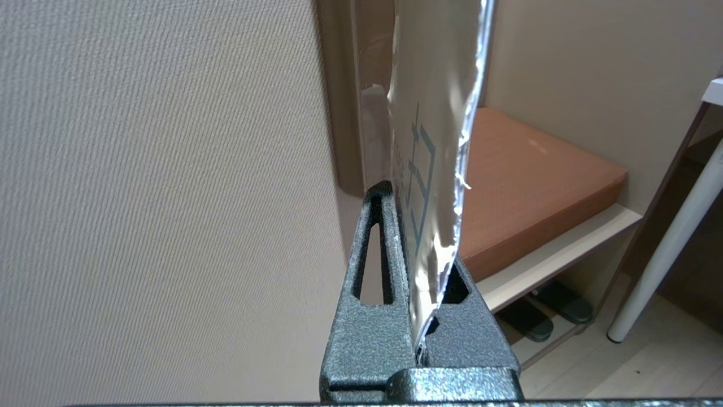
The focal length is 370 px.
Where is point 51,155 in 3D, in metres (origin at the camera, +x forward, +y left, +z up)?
(0.120, 0.103, 0.017)

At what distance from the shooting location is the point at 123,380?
0.583 ft

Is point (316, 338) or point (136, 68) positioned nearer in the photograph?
point (136, 68)

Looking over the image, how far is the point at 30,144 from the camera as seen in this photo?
4.56 inches

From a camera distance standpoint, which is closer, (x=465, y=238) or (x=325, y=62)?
(x=325, y=62)

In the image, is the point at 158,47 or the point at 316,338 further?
the point at 316,338

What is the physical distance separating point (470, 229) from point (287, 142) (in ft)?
1.701

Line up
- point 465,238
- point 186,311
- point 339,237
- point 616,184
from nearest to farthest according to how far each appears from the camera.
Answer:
point 186,311 → point 339,237 → point 465,238 → point 616,184

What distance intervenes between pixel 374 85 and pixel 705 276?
146.9 centimetres

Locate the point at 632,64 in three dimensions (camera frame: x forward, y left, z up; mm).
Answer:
(697, -517, 275)

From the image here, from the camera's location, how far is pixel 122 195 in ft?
0.453

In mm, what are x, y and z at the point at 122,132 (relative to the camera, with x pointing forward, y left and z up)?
(128, 85, 27)

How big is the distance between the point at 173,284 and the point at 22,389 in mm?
70

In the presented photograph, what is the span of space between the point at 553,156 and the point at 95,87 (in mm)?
863

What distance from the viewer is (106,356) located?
16.7cm

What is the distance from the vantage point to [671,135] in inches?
26.89

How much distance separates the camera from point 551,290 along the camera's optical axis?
1.007 m

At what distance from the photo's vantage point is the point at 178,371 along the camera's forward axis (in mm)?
194

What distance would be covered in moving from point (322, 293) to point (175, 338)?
0.084 m

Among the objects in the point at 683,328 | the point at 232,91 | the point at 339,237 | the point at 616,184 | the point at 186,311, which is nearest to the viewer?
the point at 232,91

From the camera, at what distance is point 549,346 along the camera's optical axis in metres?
0.935

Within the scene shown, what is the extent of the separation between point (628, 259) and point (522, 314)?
0.998ft

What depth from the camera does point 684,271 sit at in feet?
3.793
